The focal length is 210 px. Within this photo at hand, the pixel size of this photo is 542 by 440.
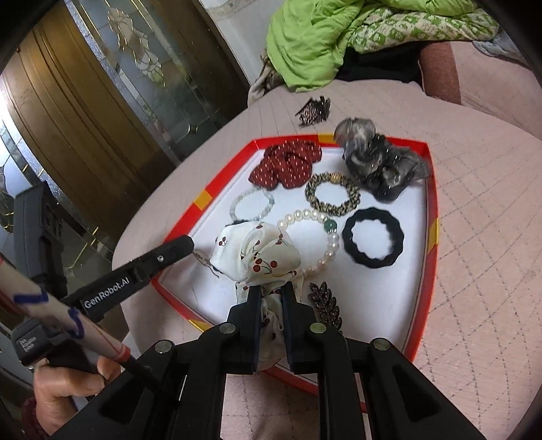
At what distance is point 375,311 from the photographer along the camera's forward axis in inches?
4.92

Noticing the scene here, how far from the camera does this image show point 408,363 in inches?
1.95

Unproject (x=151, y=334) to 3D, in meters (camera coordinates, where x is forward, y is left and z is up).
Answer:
(0.199, 0.138, -0.120)

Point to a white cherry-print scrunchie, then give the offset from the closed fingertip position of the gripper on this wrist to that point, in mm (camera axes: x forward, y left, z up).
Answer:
(257,256), offset (-17, 6, 24)

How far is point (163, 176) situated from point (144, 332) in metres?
0.751

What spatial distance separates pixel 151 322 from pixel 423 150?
385 millimetres

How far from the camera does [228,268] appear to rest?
4.78 inches

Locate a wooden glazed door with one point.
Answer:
(85,102)

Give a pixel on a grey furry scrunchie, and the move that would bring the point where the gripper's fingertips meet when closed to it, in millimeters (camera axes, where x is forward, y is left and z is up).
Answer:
(379, 162), offset (30, -100, 100)

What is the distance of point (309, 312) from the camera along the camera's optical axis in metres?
0.088

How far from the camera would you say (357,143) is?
154 mm

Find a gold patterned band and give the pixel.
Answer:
(332,195)

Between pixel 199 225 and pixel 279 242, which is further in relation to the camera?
pixel 199 225

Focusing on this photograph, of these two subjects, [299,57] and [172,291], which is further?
[299,57]

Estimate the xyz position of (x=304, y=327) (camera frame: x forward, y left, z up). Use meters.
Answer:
(0.077, -0.015, -0.038)

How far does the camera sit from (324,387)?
4.7 cm

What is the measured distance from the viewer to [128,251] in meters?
0.348

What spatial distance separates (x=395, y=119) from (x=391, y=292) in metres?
0.312

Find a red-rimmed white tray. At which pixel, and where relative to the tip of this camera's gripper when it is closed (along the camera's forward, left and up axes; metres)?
[217, 190], offset (0.154, 0.072, 0.098)

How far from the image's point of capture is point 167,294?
0.194 metres

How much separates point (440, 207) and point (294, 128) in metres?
0.302

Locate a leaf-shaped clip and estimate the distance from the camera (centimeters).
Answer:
(325, 305), 13.6 centimeters

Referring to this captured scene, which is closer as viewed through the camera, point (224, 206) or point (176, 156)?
point (224, 206)
